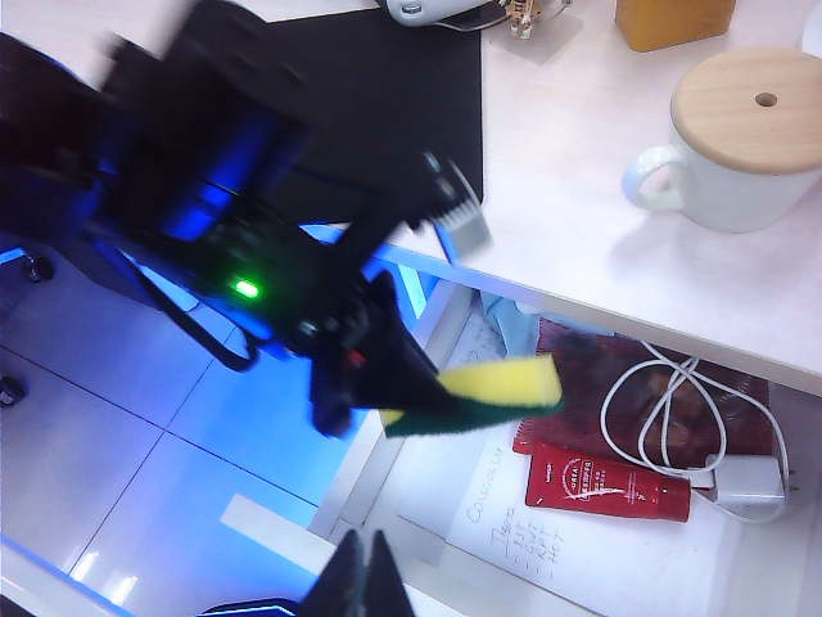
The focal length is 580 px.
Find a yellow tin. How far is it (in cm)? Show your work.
Location: (669, 19)
Opposite edges: (617, 26), (728, 26)
Span in the image = 728 - 617 = 111 px
Physical span ~ 9.0 cm
Depth = focal length * physical span / span in the image = 580 * 9.0 / 111 = 47.0 cm
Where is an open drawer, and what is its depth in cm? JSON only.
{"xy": [373, 481], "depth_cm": 48.8}
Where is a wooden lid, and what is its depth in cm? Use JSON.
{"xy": [746, 143], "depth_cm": 33.3}
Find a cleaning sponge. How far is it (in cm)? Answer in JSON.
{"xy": [495, 386], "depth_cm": 31.6}
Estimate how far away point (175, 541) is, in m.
1.12
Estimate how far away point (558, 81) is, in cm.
49.9
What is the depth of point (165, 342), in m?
1.36
